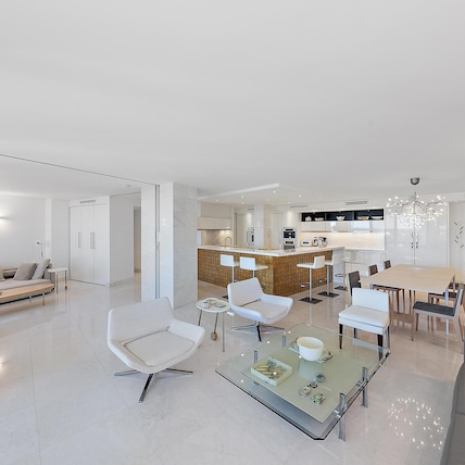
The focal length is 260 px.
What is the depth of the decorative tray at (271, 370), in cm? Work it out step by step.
Edges: (256, 362), (286, 379)
Actual size ≈ 29.0 cm
Apparent size = sqrt((286 - 256)^2 + (379 - 362)^2) = 34 px
Distance from the camera = focal length * actual size / apparent size = 260 * 29.0 / 34 = 221.8 cm
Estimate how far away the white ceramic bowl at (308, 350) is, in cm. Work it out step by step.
Edges: (297, 348), (324, 348)
Actual size ≈ 24.0 cm
Apparent size = 324 - 297 = 27 px
Distance from the camera = focal length * actual size / apparent size = 260 * 24.0 / 27 = 231.1 cm
